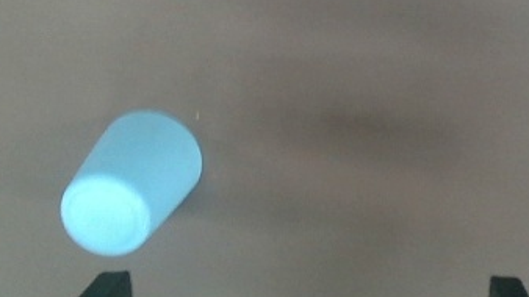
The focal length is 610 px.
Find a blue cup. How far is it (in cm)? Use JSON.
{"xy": [133, 180], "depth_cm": 37.5}
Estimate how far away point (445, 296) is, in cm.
47.6
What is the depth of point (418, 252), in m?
0.46
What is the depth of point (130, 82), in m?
0.43
